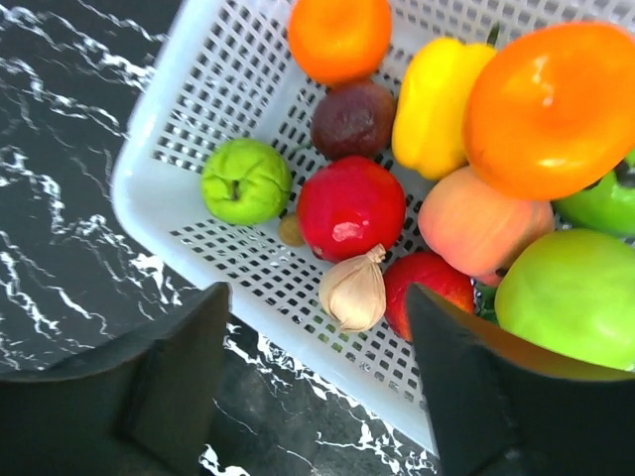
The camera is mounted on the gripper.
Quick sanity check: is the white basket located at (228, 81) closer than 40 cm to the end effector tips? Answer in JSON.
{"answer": true}
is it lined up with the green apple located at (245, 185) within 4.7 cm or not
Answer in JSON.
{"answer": false}
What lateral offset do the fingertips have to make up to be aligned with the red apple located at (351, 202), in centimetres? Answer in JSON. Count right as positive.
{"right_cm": 2.2}
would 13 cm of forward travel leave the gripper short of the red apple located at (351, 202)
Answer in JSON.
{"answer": false}
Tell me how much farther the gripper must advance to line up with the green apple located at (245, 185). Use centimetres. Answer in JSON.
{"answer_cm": 12.5}
